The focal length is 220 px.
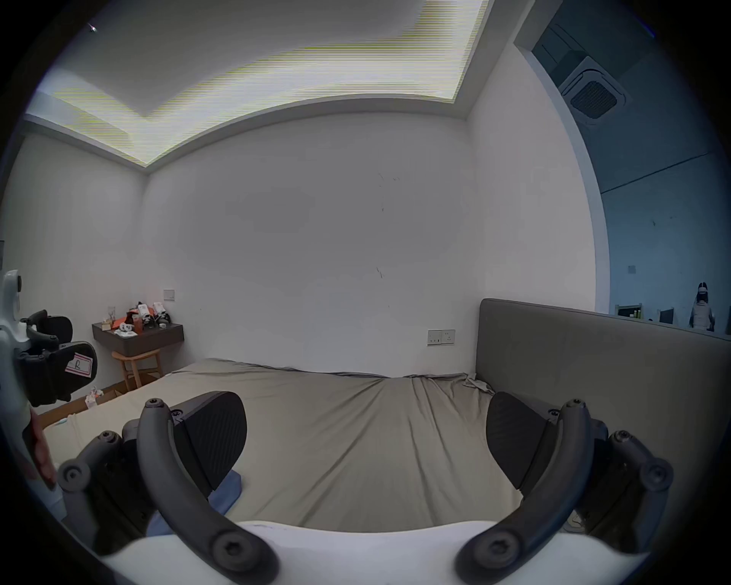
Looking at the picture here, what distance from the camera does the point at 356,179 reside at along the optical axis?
1286 millimetres

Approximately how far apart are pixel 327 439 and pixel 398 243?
110.0 centimetres

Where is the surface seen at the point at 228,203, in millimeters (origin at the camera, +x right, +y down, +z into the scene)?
(-1031, -670, 1331)

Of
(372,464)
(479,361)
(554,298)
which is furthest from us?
(479,361)

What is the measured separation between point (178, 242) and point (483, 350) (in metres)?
2.452

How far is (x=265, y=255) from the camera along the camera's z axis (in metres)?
1.333

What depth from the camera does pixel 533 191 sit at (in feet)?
2.334

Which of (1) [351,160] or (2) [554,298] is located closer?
(2) [554,298]

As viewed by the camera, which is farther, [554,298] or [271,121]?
[271,121]

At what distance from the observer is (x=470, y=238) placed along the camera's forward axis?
4.155ft

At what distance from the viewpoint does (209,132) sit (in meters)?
1.160

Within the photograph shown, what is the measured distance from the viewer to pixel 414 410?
90.8cm

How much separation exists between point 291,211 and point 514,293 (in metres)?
1.411

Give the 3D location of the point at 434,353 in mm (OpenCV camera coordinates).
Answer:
(441, 387, 1310)

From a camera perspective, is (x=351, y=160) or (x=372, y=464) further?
(x=351, y=160)

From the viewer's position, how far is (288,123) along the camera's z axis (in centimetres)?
128.4

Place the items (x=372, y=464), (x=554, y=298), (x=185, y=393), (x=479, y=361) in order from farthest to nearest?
1. (x=479, y=361)
2. (x=185, y=393)
3. (x=554, y=298)
4. (x=372, y=464)

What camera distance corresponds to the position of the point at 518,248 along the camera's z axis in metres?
0.900

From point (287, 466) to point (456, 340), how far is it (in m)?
1.170

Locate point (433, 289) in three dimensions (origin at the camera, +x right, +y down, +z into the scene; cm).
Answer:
(42.0, -2.4, 129.4)

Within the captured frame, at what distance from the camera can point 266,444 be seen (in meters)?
0.613

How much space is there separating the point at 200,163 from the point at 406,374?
7.913 feet

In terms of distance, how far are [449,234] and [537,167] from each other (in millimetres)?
694
